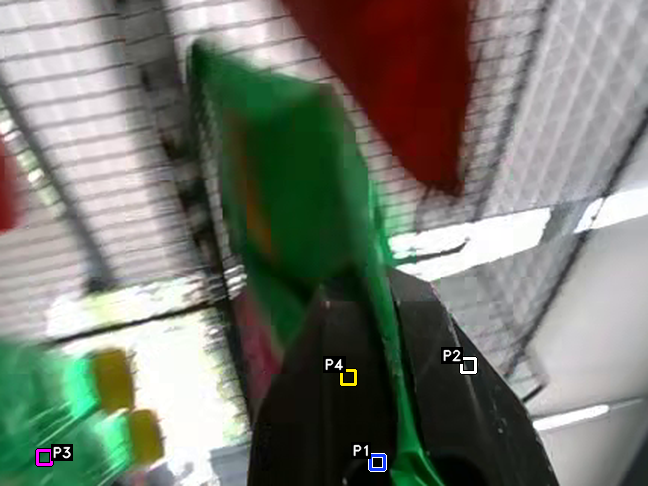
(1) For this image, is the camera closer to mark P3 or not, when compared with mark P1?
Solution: nope
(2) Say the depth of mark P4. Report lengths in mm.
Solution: around 67 millimetres
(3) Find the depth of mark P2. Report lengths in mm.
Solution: around 71 millimetres
